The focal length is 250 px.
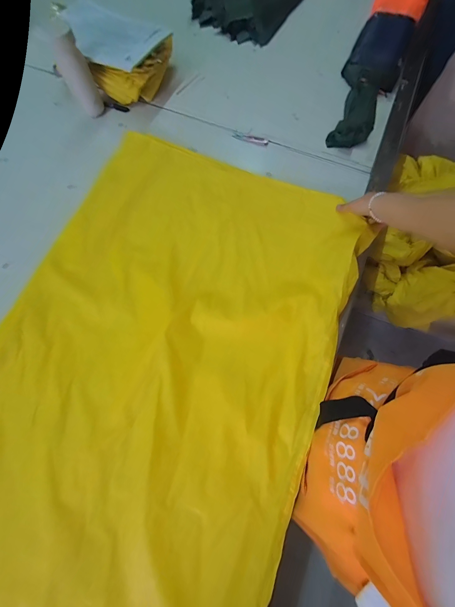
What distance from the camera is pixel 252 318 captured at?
50.5cm

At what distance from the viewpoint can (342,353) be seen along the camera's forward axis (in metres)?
1.222

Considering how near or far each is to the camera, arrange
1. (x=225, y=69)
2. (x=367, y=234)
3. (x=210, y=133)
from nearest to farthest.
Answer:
1. (x=367, y=234)
2. (x=210, y=133)
3. (x=225, y=69)

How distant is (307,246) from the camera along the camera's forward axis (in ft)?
1.855

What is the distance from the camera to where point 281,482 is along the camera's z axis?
424 millimetres

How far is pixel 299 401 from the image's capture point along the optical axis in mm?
464

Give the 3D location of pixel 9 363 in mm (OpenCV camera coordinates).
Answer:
(-417, 114, 483)

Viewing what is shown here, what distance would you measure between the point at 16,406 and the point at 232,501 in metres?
0.421

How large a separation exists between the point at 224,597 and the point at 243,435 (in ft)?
0.672

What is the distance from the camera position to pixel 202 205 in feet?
2.065

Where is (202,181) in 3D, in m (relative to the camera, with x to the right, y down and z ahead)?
(-0.065, -0.312, 0.647)

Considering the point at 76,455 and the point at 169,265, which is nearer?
the point at 76,455

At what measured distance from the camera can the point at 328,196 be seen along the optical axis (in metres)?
0.595

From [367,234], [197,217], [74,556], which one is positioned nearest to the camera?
[74,556]

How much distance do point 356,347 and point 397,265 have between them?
44.4 cm

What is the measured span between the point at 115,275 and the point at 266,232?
352 millimetres

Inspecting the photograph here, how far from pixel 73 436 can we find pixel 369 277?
1077 mm

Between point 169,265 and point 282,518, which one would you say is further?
point 169,265

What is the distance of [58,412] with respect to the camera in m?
0.457

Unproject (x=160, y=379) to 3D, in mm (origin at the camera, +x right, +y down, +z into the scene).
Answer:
(-124, 142, 467)

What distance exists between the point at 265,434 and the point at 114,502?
26.9 cm

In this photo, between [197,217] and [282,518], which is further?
[197,217]

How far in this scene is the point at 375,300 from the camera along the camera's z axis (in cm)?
105.8
